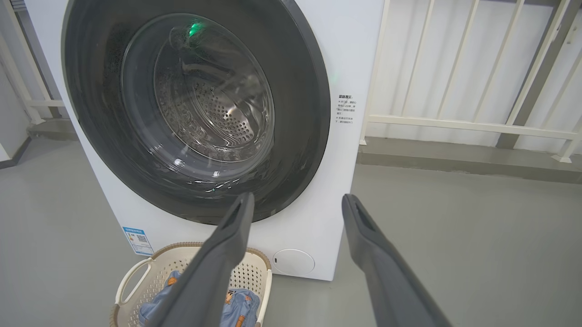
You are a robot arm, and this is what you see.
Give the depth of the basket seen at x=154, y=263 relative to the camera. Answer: 503 millimeters
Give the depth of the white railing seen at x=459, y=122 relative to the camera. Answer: 1165 millimeters
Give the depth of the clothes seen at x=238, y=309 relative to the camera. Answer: 459 millimeters
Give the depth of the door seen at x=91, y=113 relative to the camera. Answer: 408 millimeters
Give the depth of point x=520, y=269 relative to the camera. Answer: 624 millimeters
